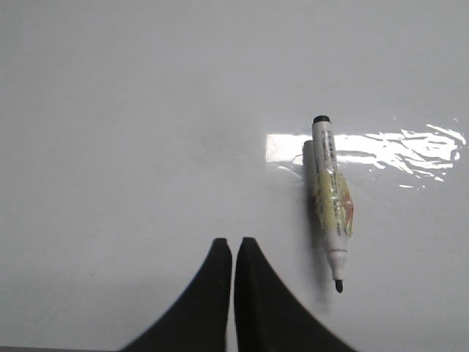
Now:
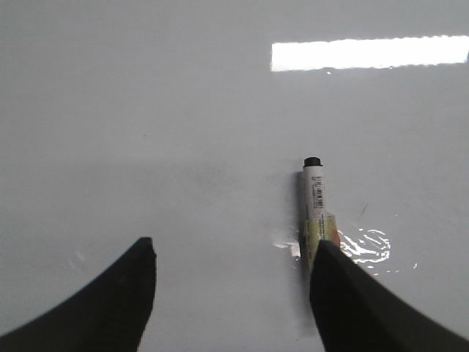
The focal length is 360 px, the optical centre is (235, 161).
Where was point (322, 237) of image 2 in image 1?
[334, 189]
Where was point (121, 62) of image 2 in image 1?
[135, 36]
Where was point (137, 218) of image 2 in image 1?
[133, 174]
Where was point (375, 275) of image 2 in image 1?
[394, 244]
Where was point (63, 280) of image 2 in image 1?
[40, 235]
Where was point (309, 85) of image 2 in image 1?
[315, 62]
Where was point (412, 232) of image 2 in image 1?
[430, 200]
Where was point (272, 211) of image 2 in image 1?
[279, 174]
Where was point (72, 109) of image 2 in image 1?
[81, 71]
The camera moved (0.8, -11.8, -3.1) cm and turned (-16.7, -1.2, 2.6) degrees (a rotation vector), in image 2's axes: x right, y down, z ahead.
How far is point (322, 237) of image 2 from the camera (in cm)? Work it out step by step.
Match in image 1: (334, 189)
Lens distortion: small
Corrected for the turn = (334, 189) rotated by (16.7, 1.2, -2.6) degrees = (343, 78)
Shift in y = 78 - 237 = -159 px
Pixels from centre = 78 - 161 = -83 px
Depth = (focal length * move down - pixels from centre * move ahead) / shift = (360 * (-11.8) - (-83) * (-3.1)) / (-159) = (-4248 - 257.3) / (-159) = -4505.3 / (-159) = 28.3 cm
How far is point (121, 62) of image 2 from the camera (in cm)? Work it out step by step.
Match in image 1: (135, 36)
Lens distortion: small
Corrected for the turn = (135, 36) rotated by (16.7, 1.2, -2.6) degrees = (119, -92)
Shift in y = -92 - 62 = -154 px
Pixels from centre = -92 - 161 = -253 px
Depth = (focal length * move down - pixels from centre * move ahead) / shift = (360 * (-11.8) - (-253) * (-3.1)) / (-154) = (-4248 - 784.3) / (-154) = -5032.3 / (-154) = 32.7 cm
